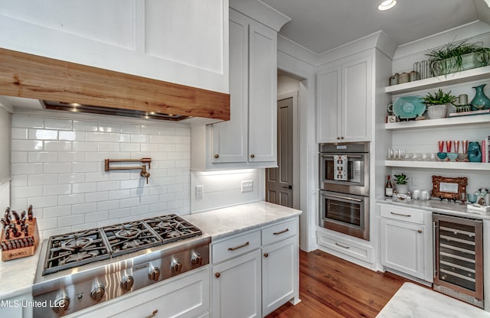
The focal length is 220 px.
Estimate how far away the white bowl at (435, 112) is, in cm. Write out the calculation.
Edge pixels: (427, 111), (446, 111)
Actual span ≈ 22.9 cm
Apparent span = 446 - 427 = 19 px
Distance from the camera = focal length · actual span / apparent span = 220 · 22.9 / 19 = 265.2 cm
